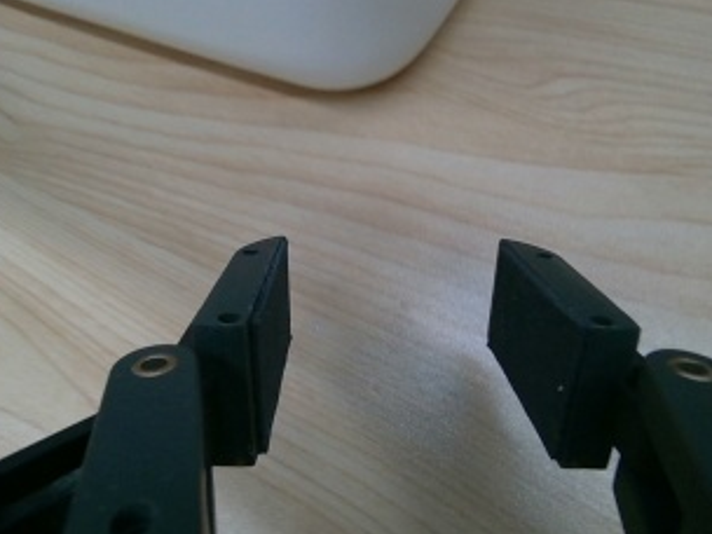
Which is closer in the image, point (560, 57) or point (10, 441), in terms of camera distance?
point (10, 441)

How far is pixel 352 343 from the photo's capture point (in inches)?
5.01

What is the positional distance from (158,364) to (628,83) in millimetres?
162

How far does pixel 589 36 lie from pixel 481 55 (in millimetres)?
37

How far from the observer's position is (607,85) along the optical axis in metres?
0.161

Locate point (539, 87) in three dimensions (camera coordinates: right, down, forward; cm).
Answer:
(5.9, -5.8, 16.3)

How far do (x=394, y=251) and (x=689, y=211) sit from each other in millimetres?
80

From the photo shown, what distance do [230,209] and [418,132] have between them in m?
0.062

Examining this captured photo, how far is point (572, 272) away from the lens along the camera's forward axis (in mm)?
87

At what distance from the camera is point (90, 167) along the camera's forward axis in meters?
0.163

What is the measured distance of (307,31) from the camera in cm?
14.1

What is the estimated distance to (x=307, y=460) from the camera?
0.376 ft

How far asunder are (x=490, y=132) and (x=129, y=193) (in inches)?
4.43

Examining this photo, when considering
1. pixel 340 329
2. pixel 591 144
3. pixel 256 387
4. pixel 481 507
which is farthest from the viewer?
pixel 591 144

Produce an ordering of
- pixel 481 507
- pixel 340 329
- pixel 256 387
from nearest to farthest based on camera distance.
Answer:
pixel 256 387 < pixel 481 507 < pixel 340 329

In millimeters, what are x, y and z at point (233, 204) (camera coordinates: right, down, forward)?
(-36, -18, 151)

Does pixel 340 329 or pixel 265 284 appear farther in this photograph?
pixel 340 329

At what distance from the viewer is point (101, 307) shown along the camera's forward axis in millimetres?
138

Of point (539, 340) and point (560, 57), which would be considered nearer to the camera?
point (539, 340)

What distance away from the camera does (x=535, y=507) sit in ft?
0.350

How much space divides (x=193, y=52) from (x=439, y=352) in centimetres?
12.9

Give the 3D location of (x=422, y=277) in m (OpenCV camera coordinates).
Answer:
(0.018, 0.003, 0.134)

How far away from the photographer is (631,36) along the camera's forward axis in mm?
171
